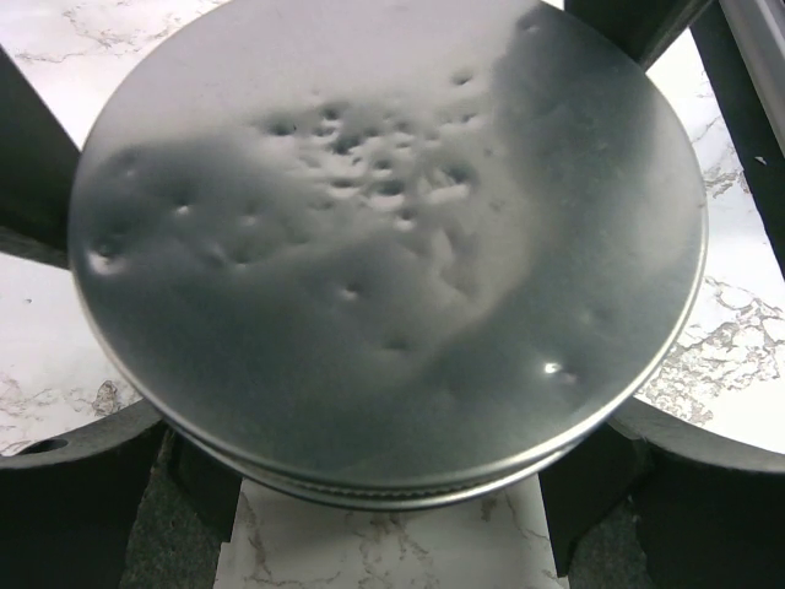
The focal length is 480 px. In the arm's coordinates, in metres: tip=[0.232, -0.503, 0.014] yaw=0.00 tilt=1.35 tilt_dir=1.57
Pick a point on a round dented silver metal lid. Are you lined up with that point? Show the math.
Round dented silver metal lid: pixel (388, 239)
Where the gripper would land, going straight down: (394, 356)
Offset right in the picture ≈ 0.002 m
Offset up in the picture ≈ -0.017 m, ignoring height (the point only appears above the landing spot because of the viewpoint)
Picture right, in the arm's axes = (cos(yaw), sin(yaw)) = (cos(0.00), sin(0.00)) = (1.000, 0.000)
Picture up, in the arm's axes = (-sin(yaw), cos(yaw)) = (0.000, 1.000)
Move = offset right × picture right + offset up × picture up = 0.002 × (1.000, 0.000) + (-0.017) × (0.000, 1.000) = (0.002, -0.017) m
Target = tip + move = (0.232, -0.503) + (0.002, -0.017) = (0.234, -0.520) m
Length of the move = √(0.002² + (-0.017)²) = 0.017 m
Lined up (within 0.02 m)? 0.017 < 0.02, so yes
